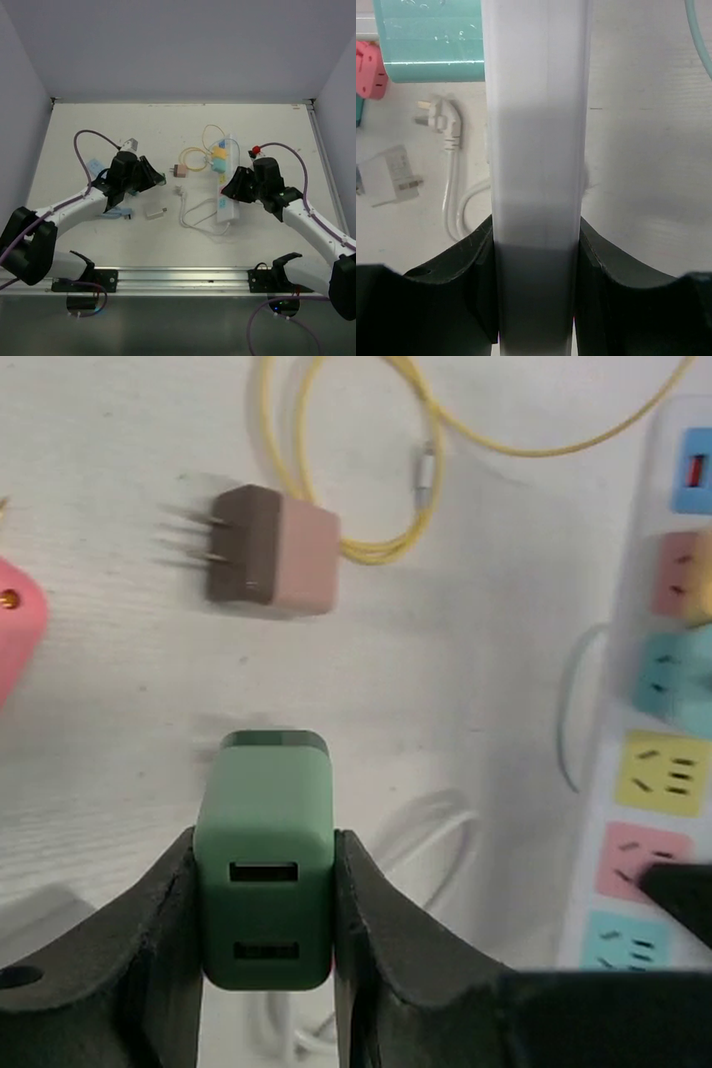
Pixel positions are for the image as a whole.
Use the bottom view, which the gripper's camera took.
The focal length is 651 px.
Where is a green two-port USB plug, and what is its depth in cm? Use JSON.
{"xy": [264, 885], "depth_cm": 11.6}
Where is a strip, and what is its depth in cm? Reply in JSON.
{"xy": [699, 792], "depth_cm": 27.0}
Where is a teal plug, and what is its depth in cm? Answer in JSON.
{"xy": [708, 681], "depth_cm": 23.4}
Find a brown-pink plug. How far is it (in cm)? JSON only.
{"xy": [275, 551], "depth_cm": 23.0}
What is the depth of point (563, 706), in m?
0.420
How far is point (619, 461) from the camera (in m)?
0.447
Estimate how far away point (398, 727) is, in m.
0.318
